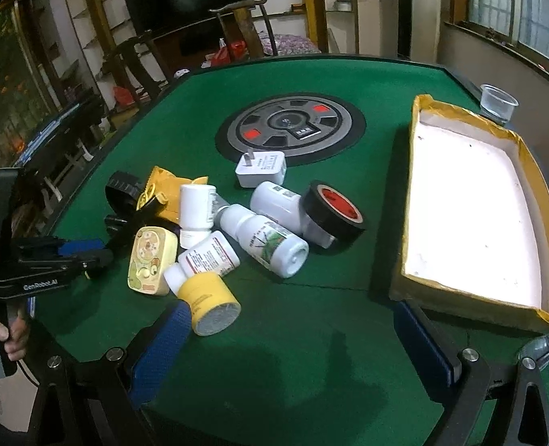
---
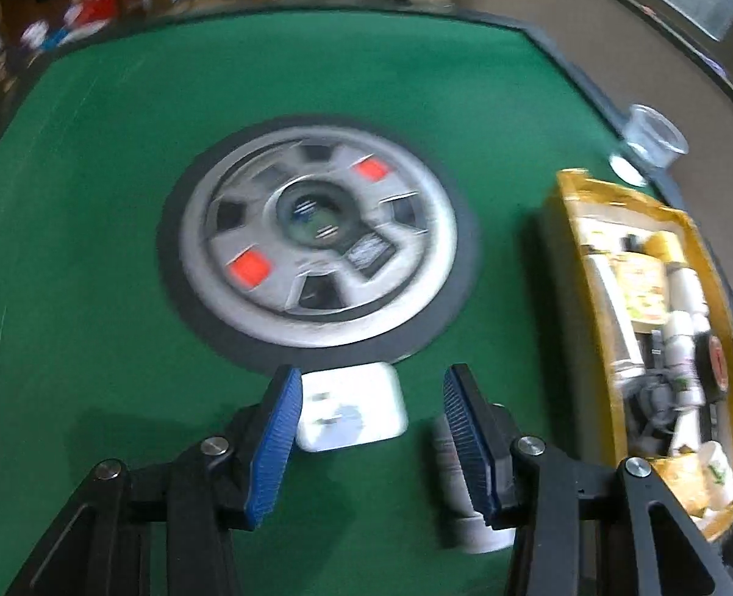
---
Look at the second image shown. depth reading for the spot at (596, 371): 187mm
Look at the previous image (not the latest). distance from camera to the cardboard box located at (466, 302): 122mm
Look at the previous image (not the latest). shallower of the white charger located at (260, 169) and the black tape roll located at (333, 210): the black tape roll
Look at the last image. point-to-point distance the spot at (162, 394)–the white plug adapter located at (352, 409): 109mm
